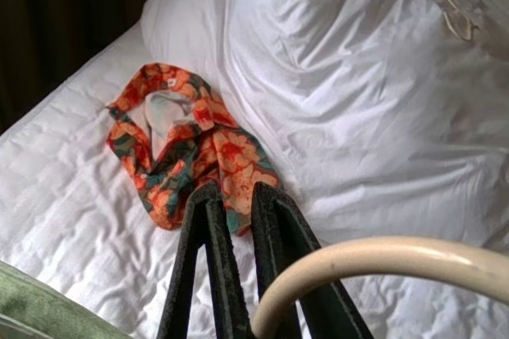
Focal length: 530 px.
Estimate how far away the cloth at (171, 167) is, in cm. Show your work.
Real size: about 22.9 cm
Opposite edges: (139, 195), (232, 117)
Size in pixels = sqrt((232 - 139)^2 + (195 - 117)^2) = 121 px
Distance = focal length * real size / size in pixels = 530 * 22.9 / 121 = 100.3 cm
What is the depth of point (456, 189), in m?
0.843
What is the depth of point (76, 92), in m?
1.184
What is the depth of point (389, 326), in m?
0.861
